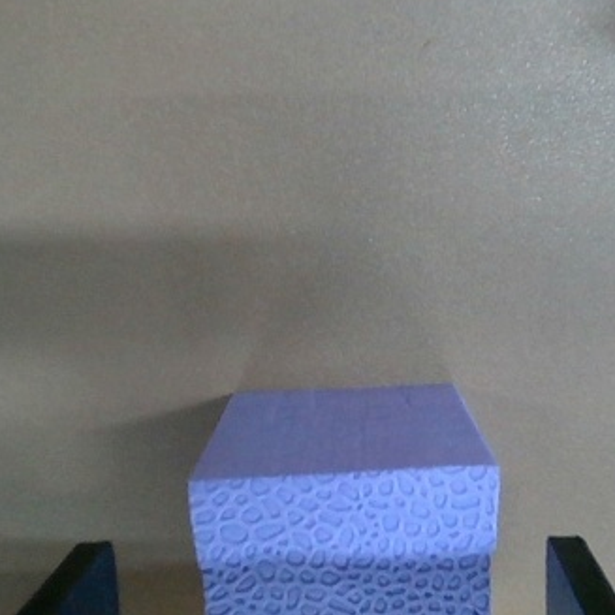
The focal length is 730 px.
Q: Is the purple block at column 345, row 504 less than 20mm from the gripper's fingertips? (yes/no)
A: no
